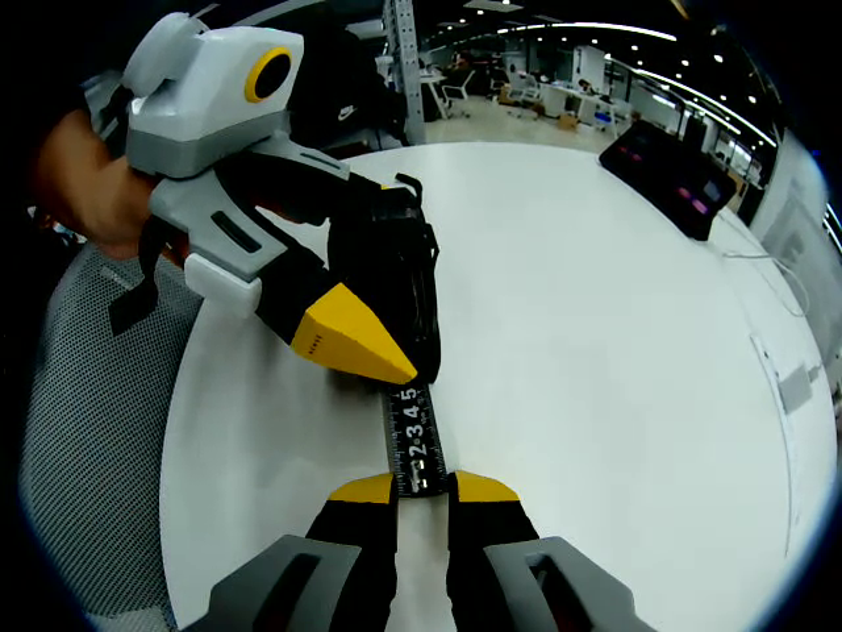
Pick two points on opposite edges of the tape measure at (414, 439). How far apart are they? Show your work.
True size ≈ 2.2 cm
Edge pixels: (386, 446), (437, 435)
Size in the image = √((437 − 386)² + (446 − 435)²) = 52 px
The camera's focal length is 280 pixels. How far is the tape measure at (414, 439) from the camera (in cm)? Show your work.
Distance from the camera = focal length × true size ÷ size in the image = 280 × 2.2 ÷ 52 = 11.8 cm
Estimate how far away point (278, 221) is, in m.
0.30
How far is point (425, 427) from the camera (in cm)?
11.6
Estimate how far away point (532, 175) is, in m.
0.30
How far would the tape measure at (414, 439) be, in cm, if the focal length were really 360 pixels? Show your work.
Distance from the camera = focal length × true size ÷ size in the image = 360 × 2.2 ÷ 52 = 15.2 cm
